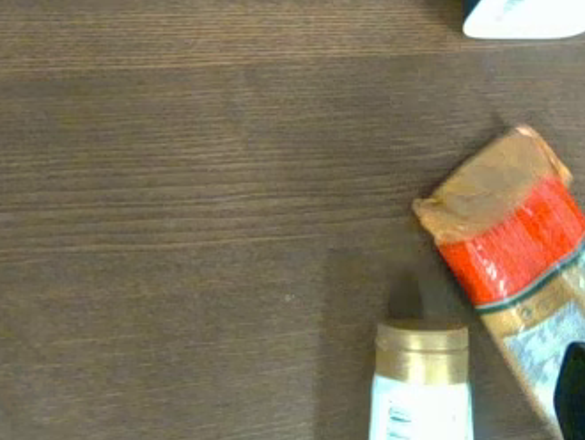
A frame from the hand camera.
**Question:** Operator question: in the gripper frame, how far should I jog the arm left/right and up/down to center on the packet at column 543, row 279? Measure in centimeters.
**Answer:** right by 14.8 centimeters, then down by 12.1 centimeters

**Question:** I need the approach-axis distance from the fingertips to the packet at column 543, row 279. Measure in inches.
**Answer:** 7.6 inches

